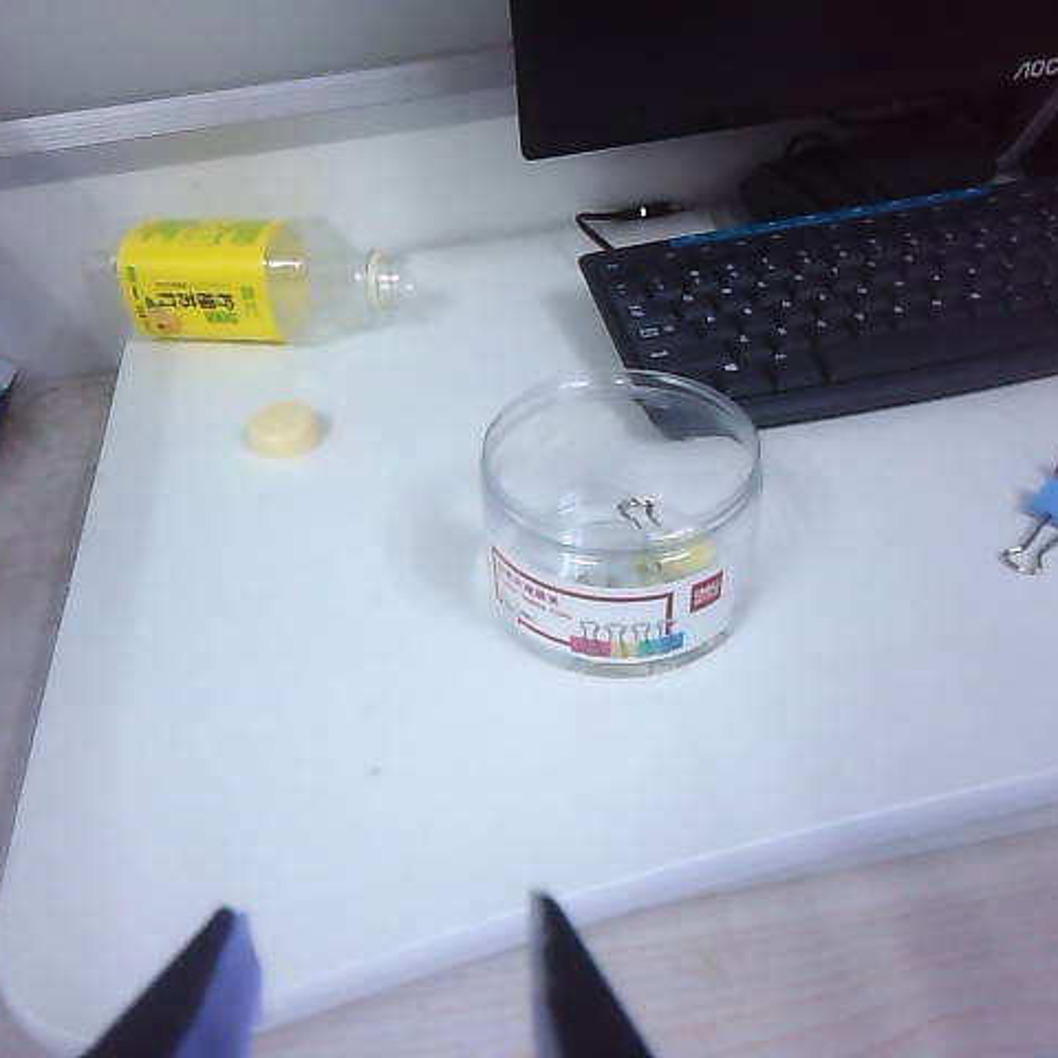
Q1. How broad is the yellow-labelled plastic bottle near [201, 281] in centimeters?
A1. 6

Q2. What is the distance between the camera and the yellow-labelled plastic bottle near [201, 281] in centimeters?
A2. 54

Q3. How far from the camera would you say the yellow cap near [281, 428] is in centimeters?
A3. 48

